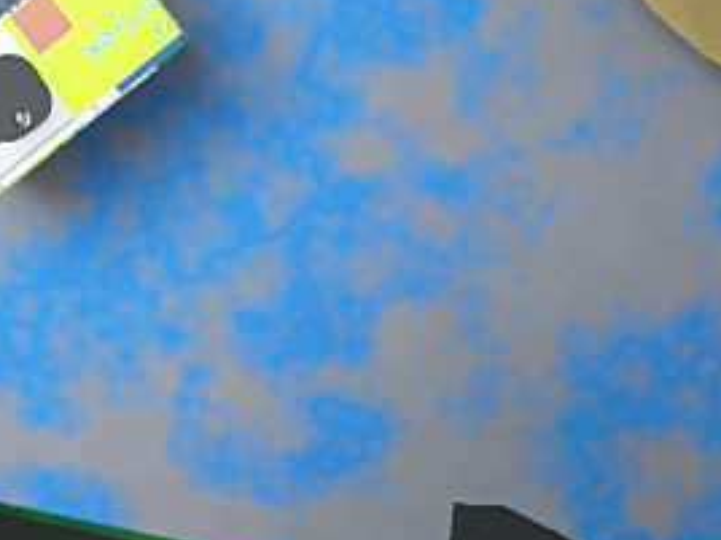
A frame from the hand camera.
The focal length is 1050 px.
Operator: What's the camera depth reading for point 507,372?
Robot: about 0.383 m
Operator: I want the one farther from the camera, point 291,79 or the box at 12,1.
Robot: point 291,79
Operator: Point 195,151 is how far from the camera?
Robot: about 0.347 m
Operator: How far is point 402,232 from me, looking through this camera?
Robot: about 0.365 m
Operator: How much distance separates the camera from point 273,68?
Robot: about 0.345 m
